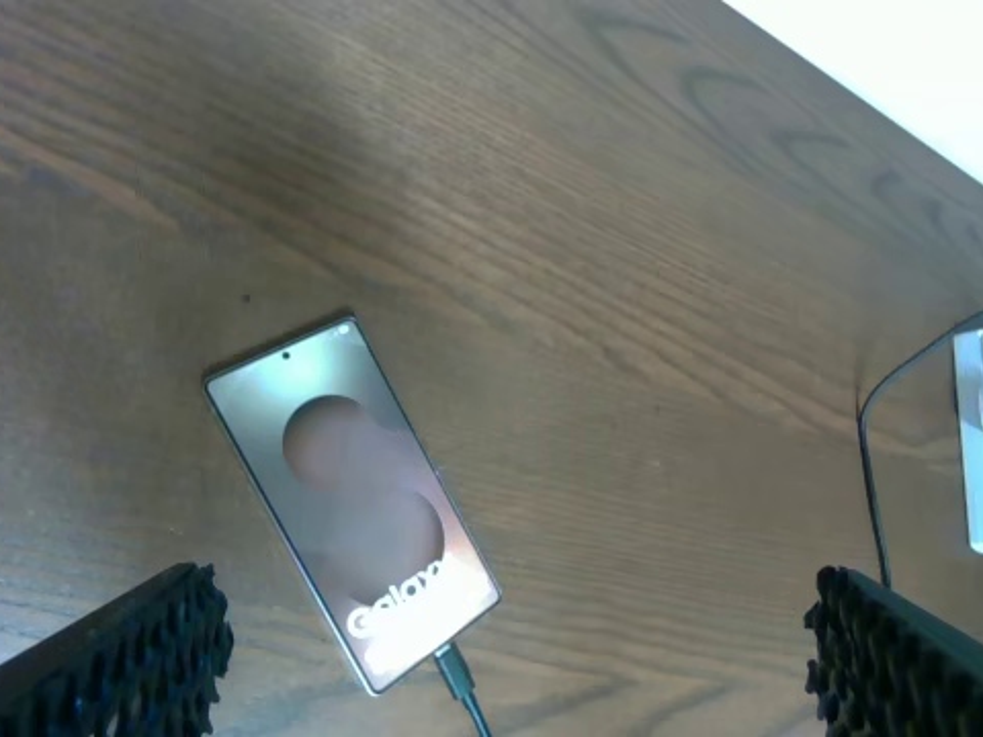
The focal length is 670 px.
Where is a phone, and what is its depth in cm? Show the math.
Pixel: (304, 400)
Opposite edges: (276, 349), (435, 647)
Size in the image = √((435 − 276)² + (647 − 349)²) = 338 px
Physical size ≈ 15.9 cm
Distance from the camera = focal length × physical size ÷ size in the image = 670 × 15.9 ÷ 338 = 31.5 cm
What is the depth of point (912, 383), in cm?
59.3
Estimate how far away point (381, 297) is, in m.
0.347
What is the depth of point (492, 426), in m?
0.365
